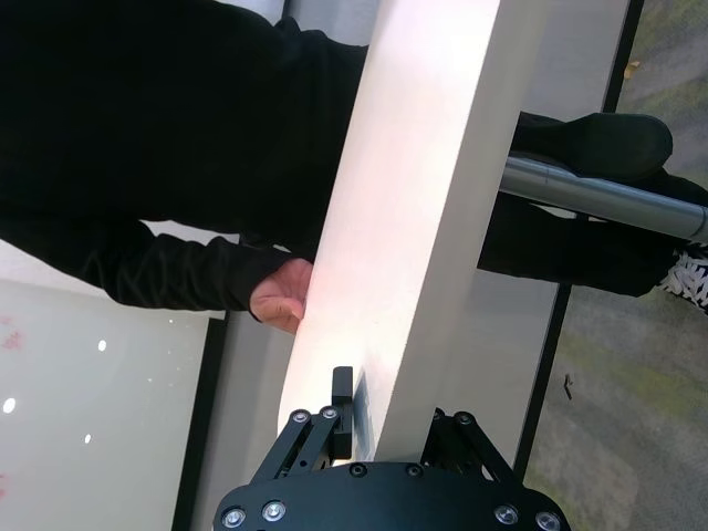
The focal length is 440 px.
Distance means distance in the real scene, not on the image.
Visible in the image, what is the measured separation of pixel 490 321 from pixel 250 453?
0.85m

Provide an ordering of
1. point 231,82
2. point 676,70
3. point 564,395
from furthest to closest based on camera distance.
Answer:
point 564,395
point 676,70
point 231,82

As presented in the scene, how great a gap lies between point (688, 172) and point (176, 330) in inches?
53.90

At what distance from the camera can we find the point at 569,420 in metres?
1.24

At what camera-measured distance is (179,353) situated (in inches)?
49.27

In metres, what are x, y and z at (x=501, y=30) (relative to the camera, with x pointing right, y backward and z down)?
(0.047, -0.133, -0.074)

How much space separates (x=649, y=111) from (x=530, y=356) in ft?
2.58

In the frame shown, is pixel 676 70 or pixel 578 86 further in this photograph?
pixel 578 86

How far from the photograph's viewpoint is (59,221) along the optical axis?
0.61 meters

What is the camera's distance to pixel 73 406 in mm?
1220

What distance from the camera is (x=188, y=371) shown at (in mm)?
1260

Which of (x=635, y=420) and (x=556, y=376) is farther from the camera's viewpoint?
(x=556, y=376)

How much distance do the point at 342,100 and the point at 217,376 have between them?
3.052 feet

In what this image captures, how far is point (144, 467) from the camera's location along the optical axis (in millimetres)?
1267

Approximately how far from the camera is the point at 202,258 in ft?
1.96

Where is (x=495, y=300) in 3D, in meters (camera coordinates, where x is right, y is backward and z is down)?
(0.464, -1.377, 0.096)

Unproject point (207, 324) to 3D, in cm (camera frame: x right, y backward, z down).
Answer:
(-41.0, -125.5, 15.8)

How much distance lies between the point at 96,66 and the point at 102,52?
0.060 feet

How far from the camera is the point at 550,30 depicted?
4.146 feet

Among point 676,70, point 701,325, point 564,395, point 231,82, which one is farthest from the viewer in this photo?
point 564,395

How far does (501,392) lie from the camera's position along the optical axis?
4.627ft

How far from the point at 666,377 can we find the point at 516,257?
529 millimetres

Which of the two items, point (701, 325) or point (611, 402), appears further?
point (611, 402)
